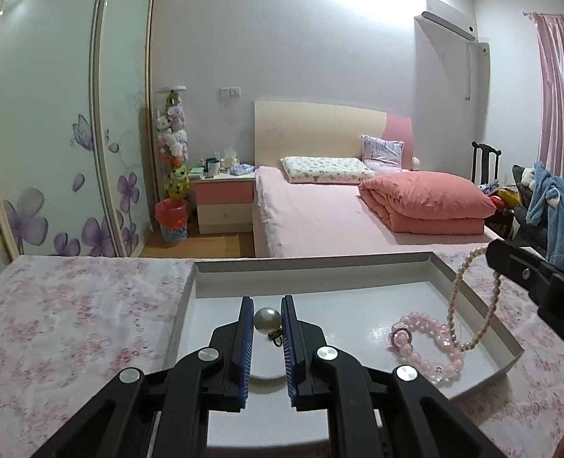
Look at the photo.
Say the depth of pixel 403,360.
Roughly 201 mm
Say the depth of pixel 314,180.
Roughly 1765 mm
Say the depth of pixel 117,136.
Roughly 1321 mm
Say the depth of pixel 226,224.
Roughly 1983 mm
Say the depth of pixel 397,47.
Roughly 1846 mm
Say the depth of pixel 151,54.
Roughly 1607 mm
